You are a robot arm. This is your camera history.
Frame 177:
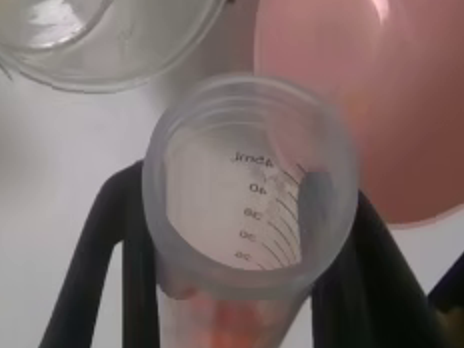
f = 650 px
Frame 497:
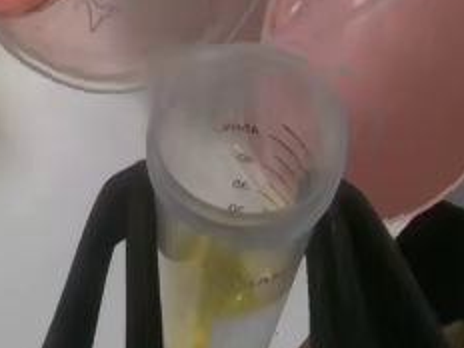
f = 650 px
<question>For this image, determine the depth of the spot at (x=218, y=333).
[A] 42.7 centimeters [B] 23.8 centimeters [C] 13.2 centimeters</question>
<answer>C</answer>
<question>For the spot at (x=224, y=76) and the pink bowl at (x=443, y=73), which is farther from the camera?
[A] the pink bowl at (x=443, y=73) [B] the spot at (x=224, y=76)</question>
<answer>A</answer>
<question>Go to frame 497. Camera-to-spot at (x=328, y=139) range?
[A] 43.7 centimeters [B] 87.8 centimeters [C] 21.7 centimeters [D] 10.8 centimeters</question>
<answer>D</answer>
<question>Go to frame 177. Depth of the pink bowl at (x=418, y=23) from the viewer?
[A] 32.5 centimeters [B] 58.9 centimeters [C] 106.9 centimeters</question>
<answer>A</answer>
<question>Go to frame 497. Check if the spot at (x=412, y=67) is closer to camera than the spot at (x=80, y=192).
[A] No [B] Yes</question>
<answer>A</answer>
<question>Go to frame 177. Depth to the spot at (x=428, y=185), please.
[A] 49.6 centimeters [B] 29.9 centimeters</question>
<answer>B</answer>
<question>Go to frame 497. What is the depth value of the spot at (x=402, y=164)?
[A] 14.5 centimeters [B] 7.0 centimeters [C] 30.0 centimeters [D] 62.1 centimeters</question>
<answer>C</answer>
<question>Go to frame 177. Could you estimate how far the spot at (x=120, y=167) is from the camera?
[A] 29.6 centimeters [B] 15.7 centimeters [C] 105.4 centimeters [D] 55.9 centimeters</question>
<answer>A</answer>
